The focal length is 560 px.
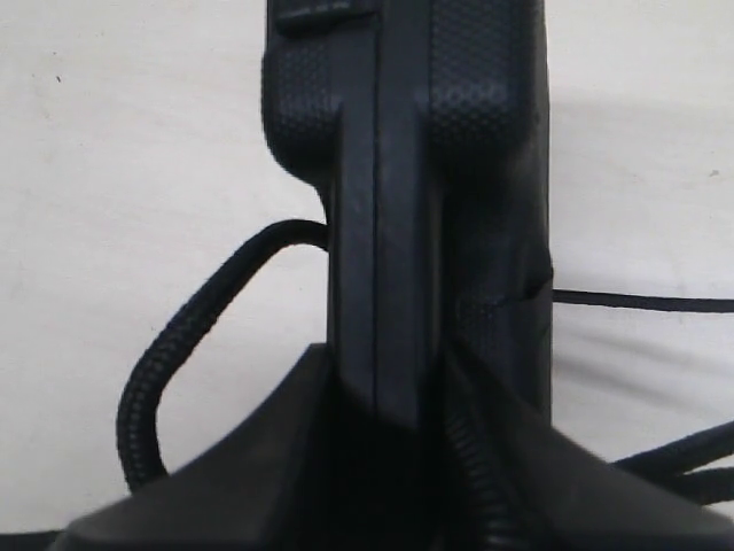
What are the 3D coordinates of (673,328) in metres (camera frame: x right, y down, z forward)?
(0.157, 0.039, 0.291)

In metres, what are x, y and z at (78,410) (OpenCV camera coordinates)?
(-0.189, 0.104, 0.376)

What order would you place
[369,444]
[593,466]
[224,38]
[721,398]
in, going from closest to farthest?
[593,466], [369,444], [721,398], [224,38]

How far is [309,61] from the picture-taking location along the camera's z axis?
110mm

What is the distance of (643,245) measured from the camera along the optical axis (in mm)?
298

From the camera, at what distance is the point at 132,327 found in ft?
1.22

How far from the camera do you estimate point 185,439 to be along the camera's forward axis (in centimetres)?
35.4

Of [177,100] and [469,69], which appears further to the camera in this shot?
[177,100]

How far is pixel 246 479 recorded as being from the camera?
0.07 meters

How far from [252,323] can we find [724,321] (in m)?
0.26

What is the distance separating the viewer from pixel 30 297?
39.4cm

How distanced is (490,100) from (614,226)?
23.0cm

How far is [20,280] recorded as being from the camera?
39.8 centimetres

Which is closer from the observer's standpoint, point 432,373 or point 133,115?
point 432,373

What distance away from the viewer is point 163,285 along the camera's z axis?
36.8 centimetres

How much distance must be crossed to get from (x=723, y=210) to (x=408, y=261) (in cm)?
25.7

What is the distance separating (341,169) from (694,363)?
25.9 cm
